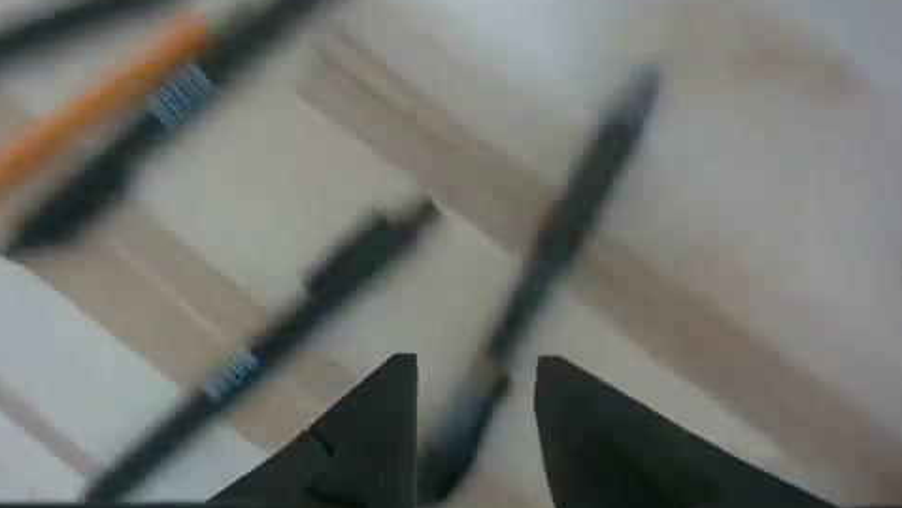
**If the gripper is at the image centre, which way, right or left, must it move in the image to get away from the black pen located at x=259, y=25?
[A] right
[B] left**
[A]

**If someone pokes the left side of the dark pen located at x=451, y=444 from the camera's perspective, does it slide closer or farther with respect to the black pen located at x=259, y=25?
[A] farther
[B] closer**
[A]

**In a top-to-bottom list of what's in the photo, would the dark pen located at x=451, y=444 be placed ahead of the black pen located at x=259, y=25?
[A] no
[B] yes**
[A]

